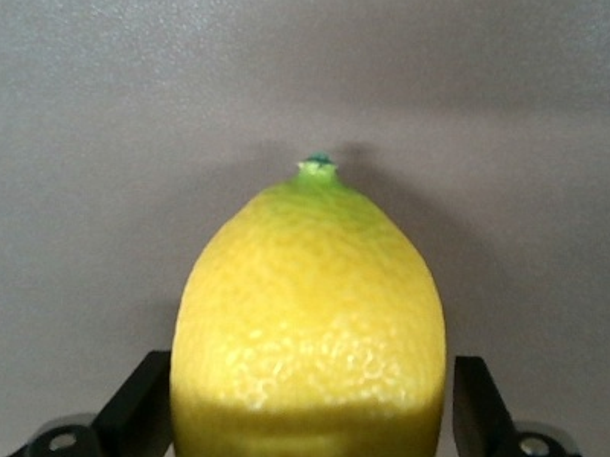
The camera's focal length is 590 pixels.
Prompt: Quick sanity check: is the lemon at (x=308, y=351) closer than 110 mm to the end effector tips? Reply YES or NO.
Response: YES

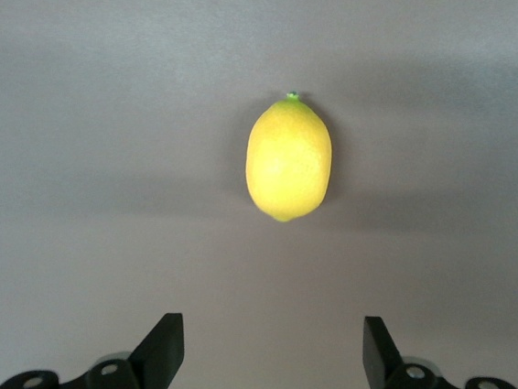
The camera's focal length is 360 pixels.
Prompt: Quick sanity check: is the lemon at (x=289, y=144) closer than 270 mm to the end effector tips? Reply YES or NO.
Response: YES

